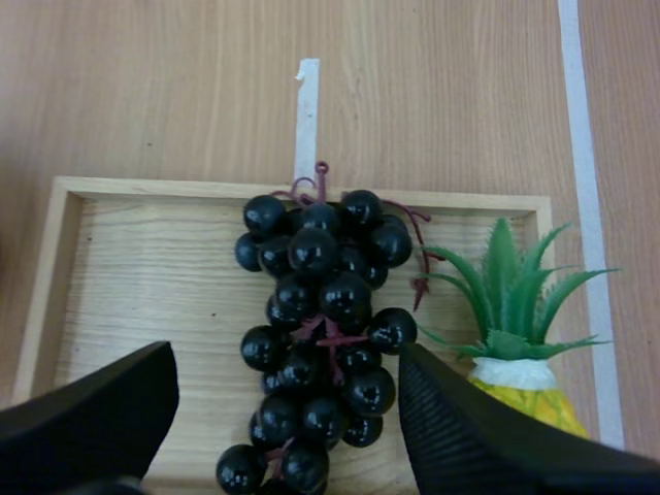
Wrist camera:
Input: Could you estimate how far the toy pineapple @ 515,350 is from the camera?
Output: Its depth is about 6 inches.
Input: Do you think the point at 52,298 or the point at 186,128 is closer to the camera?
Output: That would be the point at 52,298.
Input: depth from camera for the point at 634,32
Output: About 10 inches.
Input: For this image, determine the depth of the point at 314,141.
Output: Somewhere near 9 inches.
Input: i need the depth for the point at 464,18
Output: Roughly 10 inches from the viewpoint.
